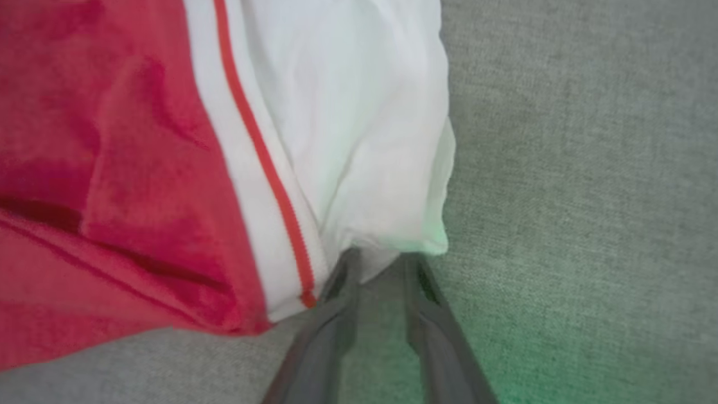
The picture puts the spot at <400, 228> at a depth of 89 millimetres.
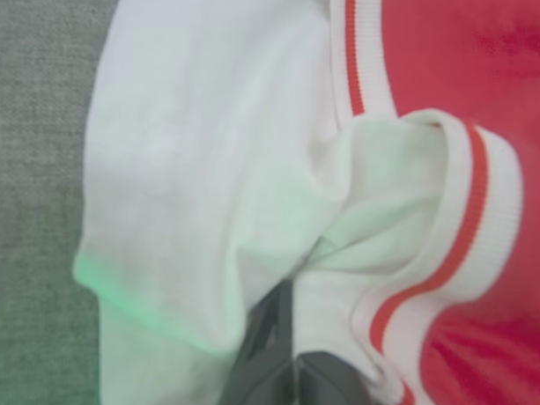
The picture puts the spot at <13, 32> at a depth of 114 millimetres.
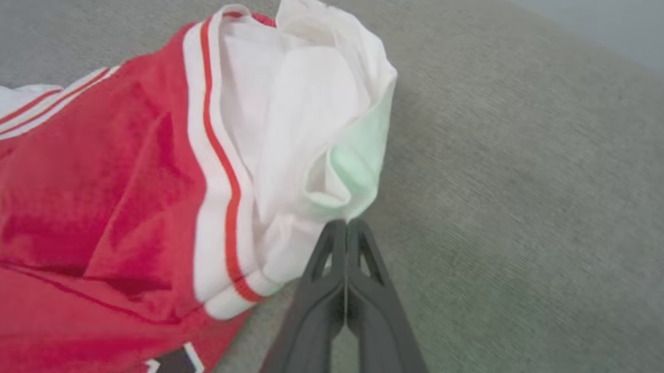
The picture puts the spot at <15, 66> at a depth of 249 millimetres.
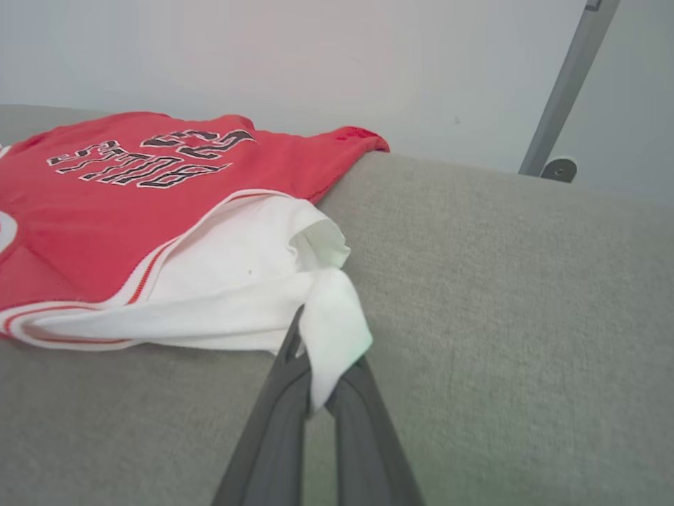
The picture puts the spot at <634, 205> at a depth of 296 millimetres.
